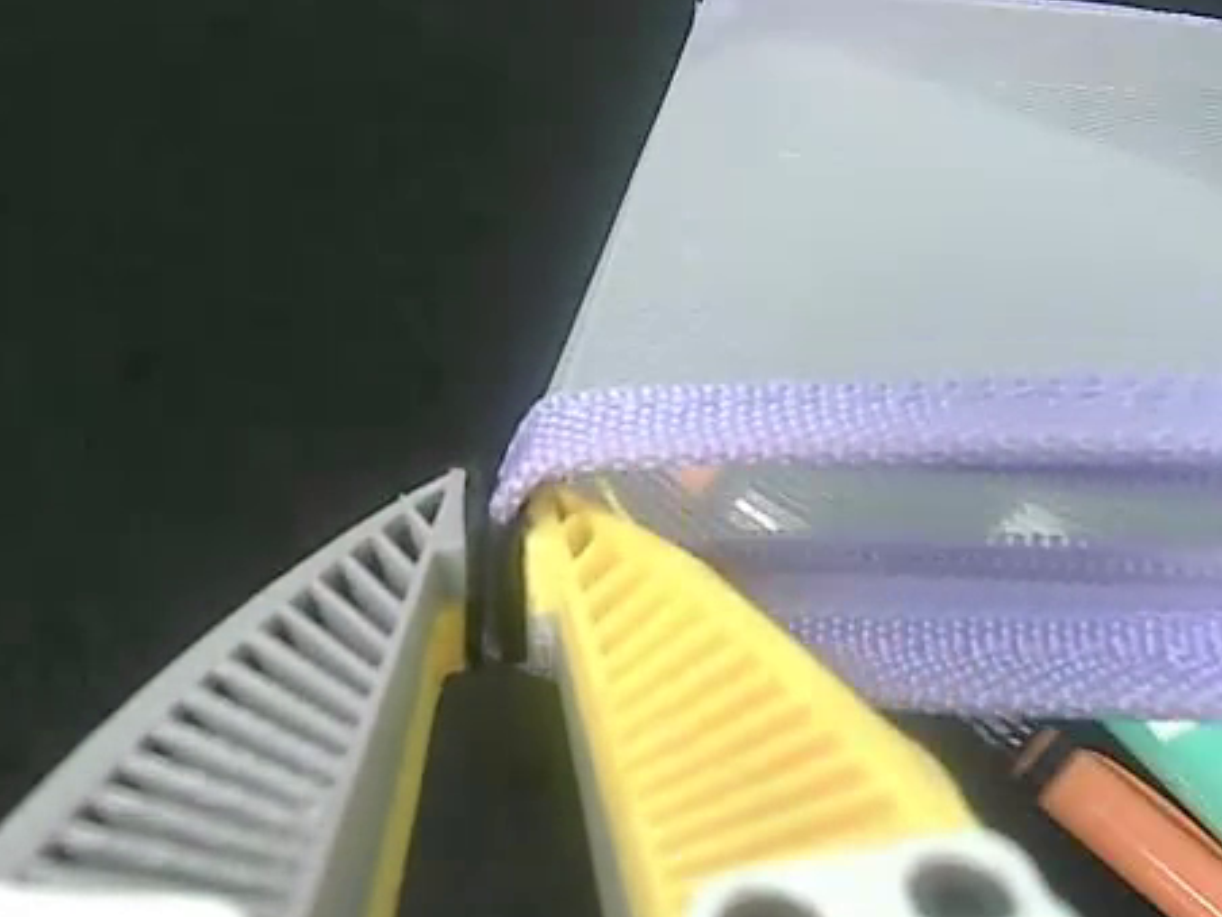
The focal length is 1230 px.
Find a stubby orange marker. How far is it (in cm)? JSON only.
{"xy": [1150, 869], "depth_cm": 19.4}
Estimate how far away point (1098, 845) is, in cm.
19.9
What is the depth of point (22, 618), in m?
0.235
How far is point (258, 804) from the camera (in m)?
0.087
